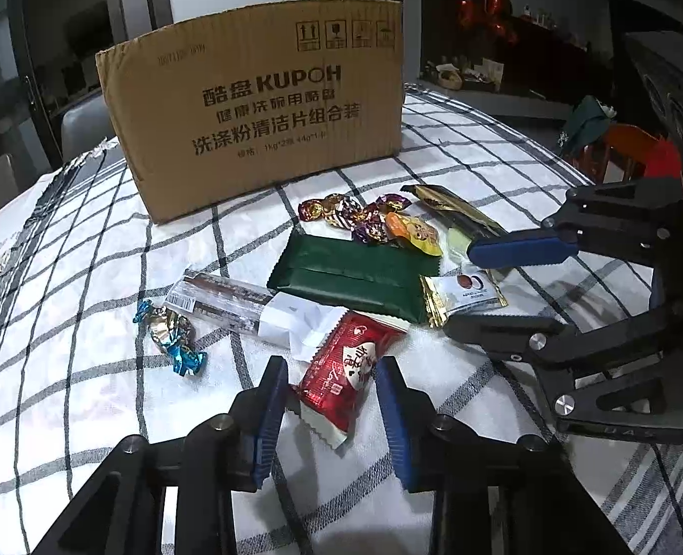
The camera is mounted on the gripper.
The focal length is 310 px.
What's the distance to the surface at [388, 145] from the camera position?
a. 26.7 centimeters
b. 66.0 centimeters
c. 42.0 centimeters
a

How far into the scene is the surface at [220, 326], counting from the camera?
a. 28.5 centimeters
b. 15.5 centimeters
b

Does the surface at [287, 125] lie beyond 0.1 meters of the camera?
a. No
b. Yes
b

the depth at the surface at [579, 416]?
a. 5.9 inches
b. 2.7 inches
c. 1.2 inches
b

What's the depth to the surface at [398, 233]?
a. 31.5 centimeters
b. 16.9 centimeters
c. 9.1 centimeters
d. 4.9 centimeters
b

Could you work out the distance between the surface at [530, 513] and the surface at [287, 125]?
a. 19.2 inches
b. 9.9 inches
b

